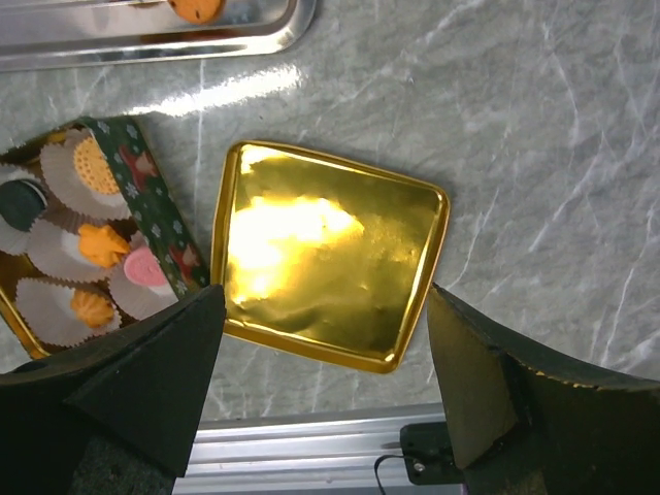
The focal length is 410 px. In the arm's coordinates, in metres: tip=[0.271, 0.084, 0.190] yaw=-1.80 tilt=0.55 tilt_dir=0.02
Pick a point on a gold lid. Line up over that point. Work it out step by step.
Gold lid: pixel (321, 259)
Spot straight below the gripper: (368, 192)
Error right in the picture ≈ -0.039 m
Error up in the picture ≈ -0.058 m
Picture right, in the arm's axes = (cos(yaw), sin(yaw)) = (cos(-1.80), sin(-1.80)) = (-0.227, -0.974)
Picture up, in the arm's axes = (-sin(yaw), cos(yaw)) = (0.974, -0.227)
Move = error right × picture right + error up × picture up = -0.039 × (-0.227, -0.974) + (-0.058) × (0.974, -0.227) = (-0.048, 0.051) m
New position = tip + move = (0.271, 0.084) + (-0.048, 0.051) = (0.223, 0.135) m
Length of the move = √((-0.048)² + 0.051²) = 0.070 m
Lined up before the move (within 0.02 m)? 0.070 ≥ 0.02, so no
